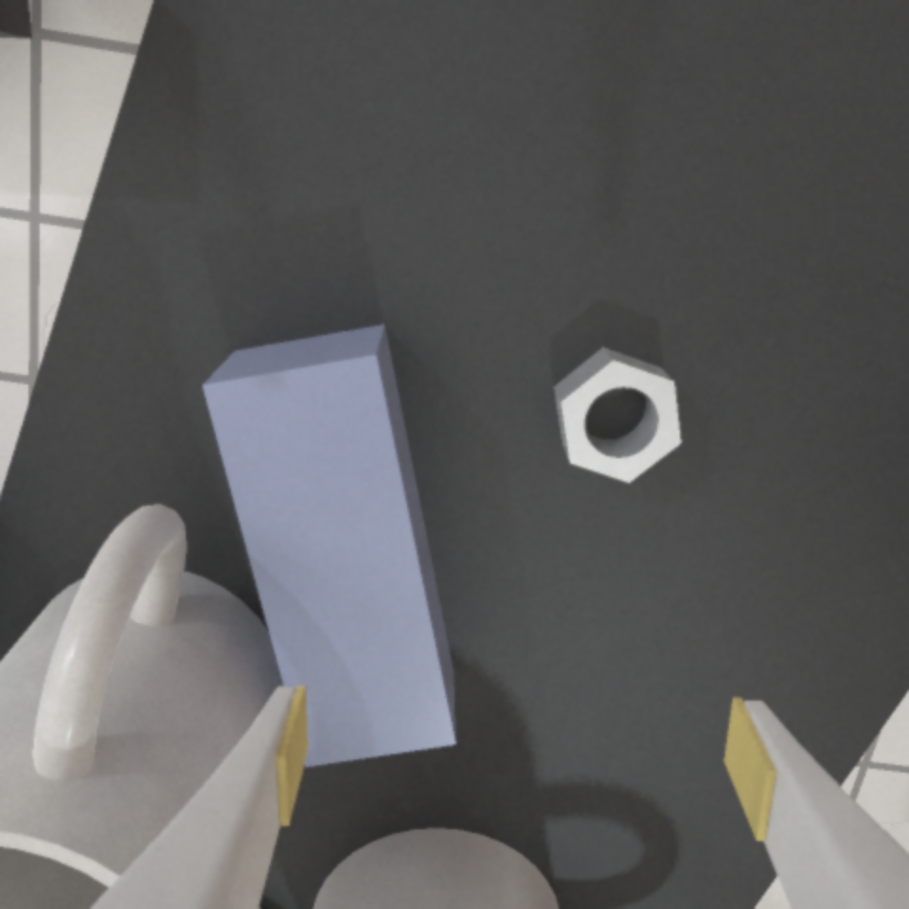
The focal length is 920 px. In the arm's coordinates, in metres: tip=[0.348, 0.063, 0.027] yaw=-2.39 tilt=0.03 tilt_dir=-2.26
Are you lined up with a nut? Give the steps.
Nut: at (625, 447)
Going straight down, the gripper lands at: (488, 515)
Offset right in the picture ≈ 0.030 m
Offset up in the picture ≈ 0.021 m
Picture right, in the arm's axes = (cos(yaw), sin(yaw)) = (cos(-2.39), sin(-2.39)) = (-0.731, -0.683)
Picture up, in the arm's axes = (-sin(yaw), cos(yaw)) = (0.683, -0.731)
Move = offset right * picture right + offset up * picture up = 0.030 * (-0.731, -0.683) + 0.021 * (0.683, -0.731) = (-0.008, -0.036) m
New position = tip + move = (0.348, 0.063) + (-0.008, -0.036) = (0.340, 0.027) m
Distance to move = sqrt((-0.008)^2 + (-0.036)^2) = 0.037 m
Lined up (within 0.02 m)? 0.037 >= 0.02, so no
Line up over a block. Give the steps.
Block: at (338, 540)
Going straight down, the gripper lands at: (488, 515)
Offset right in the picture ≈ -0.035 m
Offset up in the picture ≈ 0.007 m, after correcting for the viewing angle (in raw pixels, the point is below the landing spot)
Picture right, in the arm's axes = (cos(yaw), sin(yaw)) = (cos(-2.39), sin(-2.39)) = (-0.731, -0.683)
Picture up, in the arm's axes = (-sin(yaw), cos(yaw)) = (0.683, -0.731)
Move = offset right * picture right + offset up * picture up = -0.035 * (-0.731, -0.683) + 0.007 * (0.683, -0.731) = (0.030, 0.019) m
New position = tip + move = (0.348, 0.063) + (0.030, 0.019) = (0.378, 0.082) m
Distance to move = sqrt(0.030^2 + 0.019^2) = 0.036 m
Lined up before moving (within 0.02 m)? 0.036 >= 0.02, so no
